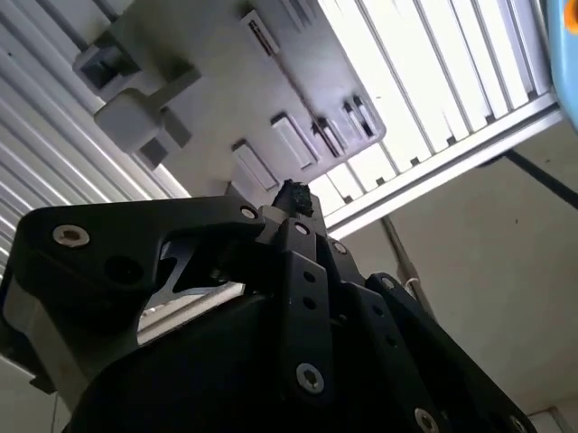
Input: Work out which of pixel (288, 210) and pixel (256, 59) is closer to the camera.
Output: pixel (288, 210)
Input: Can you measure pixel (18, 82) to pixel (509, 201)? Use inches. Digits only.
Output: 57.3
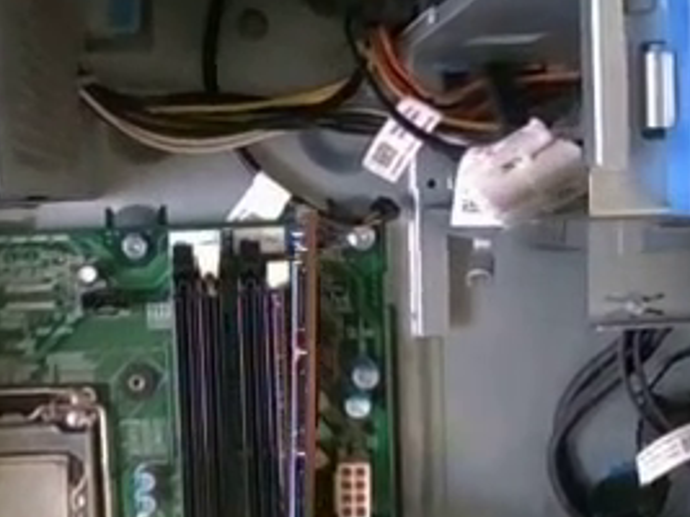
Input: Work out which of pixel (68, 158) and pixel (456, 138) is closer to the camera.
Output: pixel (68, 158)
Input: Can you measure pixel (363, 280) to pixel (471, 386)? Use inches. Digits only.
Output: 2.2
